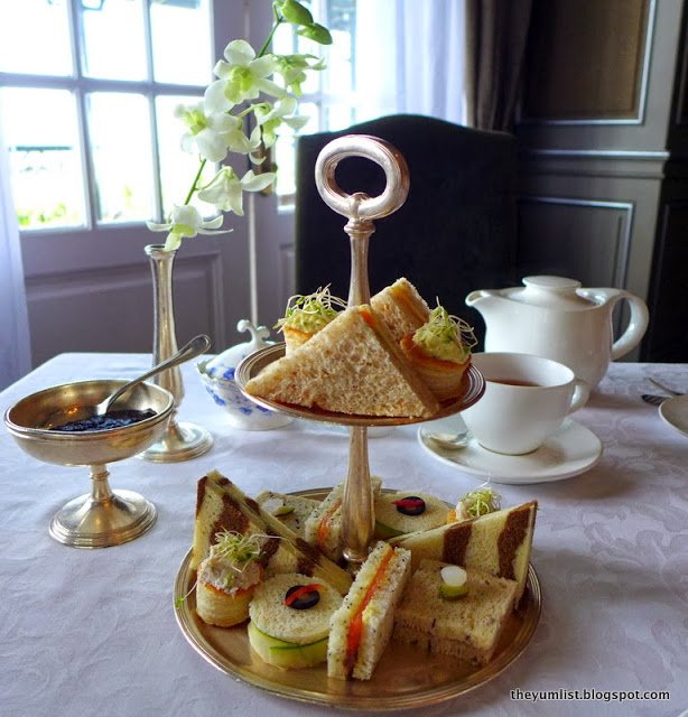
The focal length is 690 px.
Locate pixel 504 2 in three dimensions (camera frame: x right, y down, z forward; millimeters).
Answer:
(521, -1153, 2240)

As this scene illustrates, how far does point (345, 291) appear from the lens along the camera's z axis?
154cm

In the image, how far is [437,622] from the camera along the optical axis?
50 cm

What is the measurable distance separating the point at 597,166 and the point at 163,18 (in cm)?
140

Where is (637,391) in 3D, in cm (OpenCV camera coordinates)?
(44, 5, 105)

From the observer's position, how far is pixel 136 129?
6.25ft

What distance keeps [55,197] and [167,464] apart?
4.08ft

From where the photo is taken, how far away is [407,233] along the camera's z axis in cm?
158

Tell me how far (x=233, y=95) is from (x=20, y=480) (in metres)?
0.48

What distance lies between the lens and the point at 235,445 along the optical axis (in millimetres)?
871

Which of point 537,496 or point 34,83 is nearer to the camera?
point 537,496

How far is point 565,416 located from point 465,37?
5.92 feet

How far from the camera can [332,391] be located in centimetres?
51

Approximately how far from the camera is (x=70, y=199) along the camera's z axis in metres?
1.83

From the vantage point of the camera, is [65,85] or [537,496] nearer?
[537,496]

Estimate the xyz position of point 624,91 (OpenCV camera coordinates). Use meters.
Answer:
(0.87, -0.83, 2.14)

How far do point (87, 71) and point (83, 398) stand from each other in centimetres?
134

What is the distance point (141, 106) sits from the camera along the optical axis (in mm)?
1900

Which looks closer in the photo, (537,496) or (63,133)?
(537,496)

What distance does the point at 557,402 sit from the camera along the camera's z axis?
0.77m

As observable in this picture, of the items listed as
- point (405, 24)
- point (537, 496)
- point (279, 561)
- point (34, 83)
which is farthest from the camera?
point (405, 24)

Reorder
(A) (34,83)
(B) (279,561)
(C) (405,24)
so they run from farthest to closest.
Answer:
(C) (405,24)
(A) (34,83)
(B) (279,561)

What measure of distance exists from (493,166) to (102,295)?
111cm
